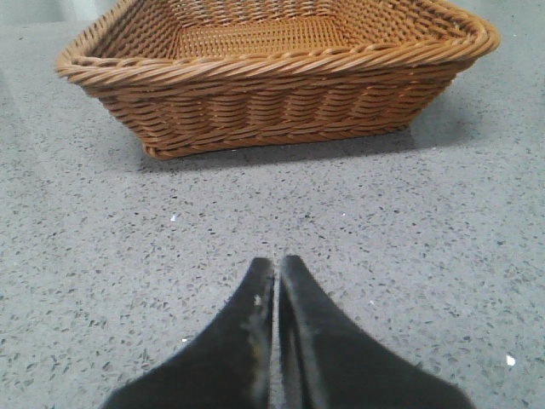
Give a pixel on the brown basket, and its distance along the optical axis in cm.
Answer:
(x=281, y=95), 22.3 cm
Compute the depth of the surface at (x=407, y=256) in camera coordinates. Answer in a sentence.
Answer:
From the viewpoint of this photo, the surface at (x=407, y=256) is 18.7 cm away.
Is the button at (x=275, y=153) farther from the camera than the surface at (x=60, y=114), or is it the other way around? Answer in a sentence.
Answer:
This photo doesn't show any button.
